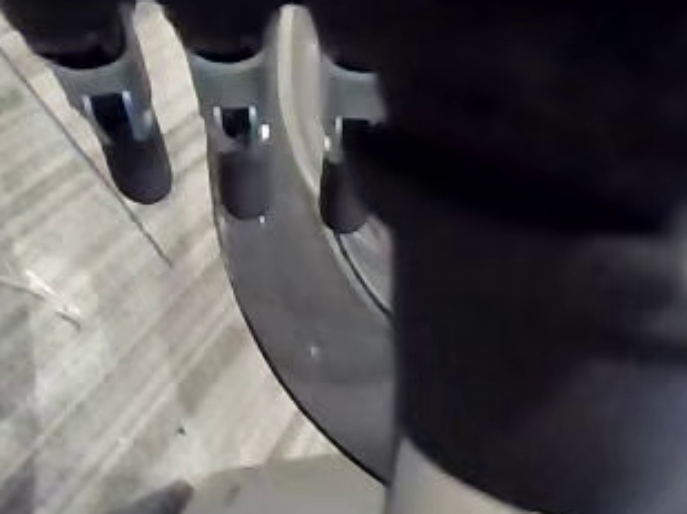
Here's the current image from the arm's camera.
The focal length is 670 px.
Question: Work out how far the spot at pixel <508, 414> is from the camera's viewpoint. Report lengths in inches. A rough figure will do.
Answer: 3 inches

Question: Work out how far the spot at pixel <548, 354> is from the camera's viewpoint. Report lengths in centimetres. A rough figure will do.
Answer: 6 centimetres

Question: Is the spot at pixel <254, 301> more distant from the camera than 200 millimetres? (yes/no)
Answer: yes

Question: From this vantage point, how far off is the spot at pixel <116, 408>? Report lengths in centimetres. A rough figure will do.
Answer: 53 centimetres

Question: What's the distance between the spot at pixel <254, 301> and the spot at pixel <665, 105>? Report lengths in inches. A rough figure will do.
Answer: 13 inches

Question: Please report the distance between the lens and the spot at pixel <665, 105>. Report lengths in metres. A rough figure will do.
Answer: 0.05 metres

